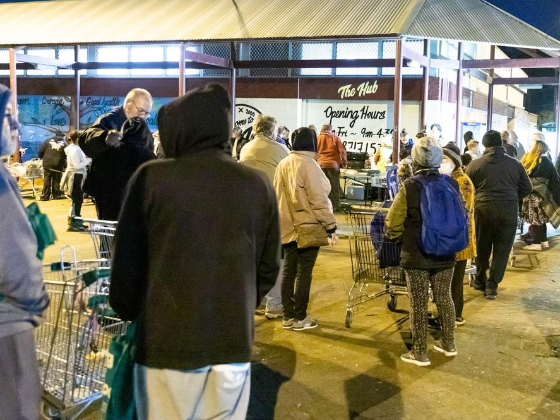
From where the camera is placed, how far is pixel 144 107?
4859 millimetres

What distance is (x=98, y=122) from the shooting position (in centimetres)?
497

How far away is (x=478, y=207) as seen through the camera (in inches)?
284

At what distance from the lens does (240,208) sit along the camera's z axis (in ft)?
8.21

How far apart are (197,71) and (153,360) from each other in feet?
71.7

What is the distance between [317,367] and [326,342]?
65 cm

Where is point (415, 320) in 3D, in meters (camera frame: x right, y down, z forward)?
(1.18, 0.96, 5.29)

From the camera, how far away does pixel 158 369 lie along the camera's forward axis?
97.3 inches

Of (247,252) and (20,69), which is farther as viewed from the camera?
(20,69)

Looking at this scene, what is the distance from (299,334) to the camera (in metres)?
6.17

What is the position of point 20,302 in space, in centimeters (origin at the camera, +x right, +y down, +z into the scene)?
(-105, 37, 259)

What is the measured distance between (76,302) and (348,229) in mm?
9297

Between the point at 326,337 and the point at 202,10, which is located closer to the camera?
the point at 326,337

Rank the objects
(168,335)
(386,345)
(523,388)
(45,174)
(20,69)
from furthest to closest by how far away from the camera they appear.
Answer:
(20,69) > (45,174) > (386,345) > (523,388) > (168,335)

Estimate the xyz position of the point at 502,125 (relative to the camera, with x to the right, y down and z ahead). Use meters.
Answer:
(10.50, -3.99, 28.40)

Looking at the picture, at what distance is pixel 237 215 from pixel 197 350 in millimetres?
549

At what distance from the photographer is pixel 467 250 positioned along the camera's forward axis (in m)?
6.32

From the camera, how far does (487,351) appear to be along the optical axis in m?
5.65

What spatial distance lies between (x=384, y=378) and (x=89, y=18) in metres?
19.8

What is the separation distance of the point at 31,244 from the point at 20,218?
0.12 meters

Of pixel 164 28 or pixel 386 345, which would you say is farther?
pixel 164 28

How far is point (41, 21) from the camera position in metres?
22.3

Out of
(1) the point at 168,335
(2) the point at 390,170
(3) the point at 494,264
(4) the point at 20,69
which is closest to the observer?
(1) the point at 168,335
